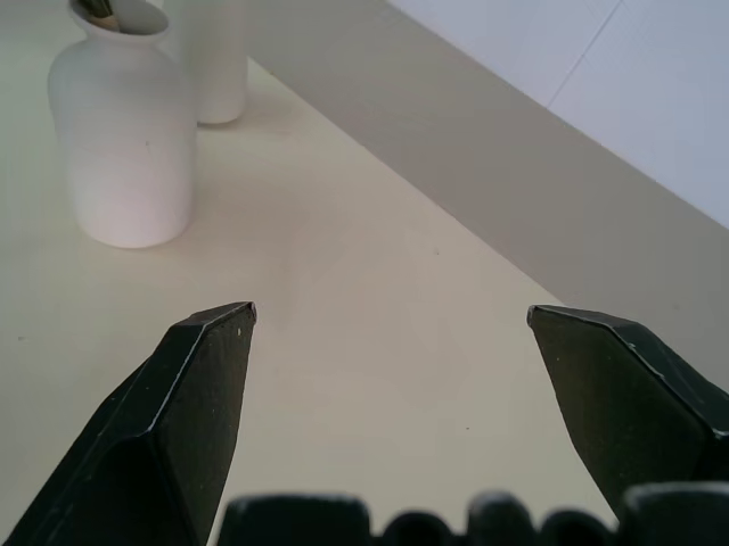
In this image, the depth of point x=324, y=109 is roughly 49.7 centimetres.
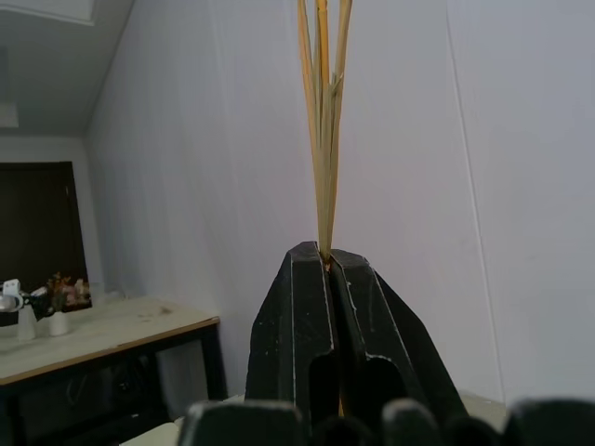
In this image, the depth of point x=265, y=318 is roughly 6.7 centimetres.
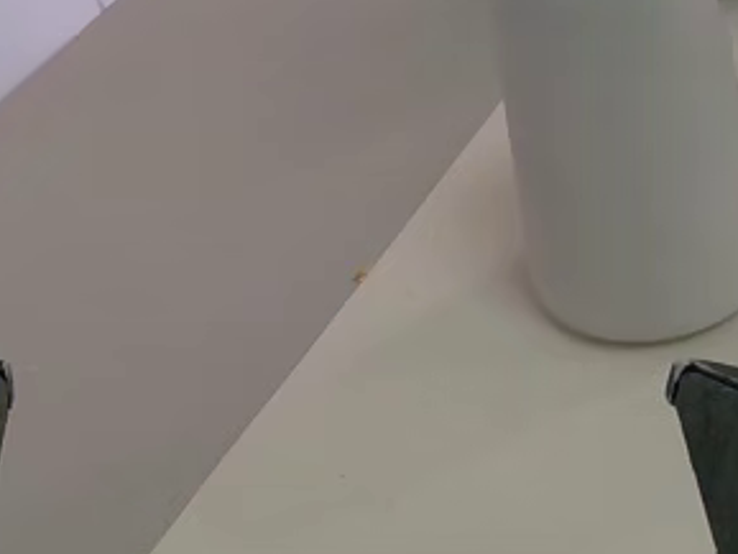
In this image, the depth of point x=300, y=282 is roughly 43.4 centimetres.
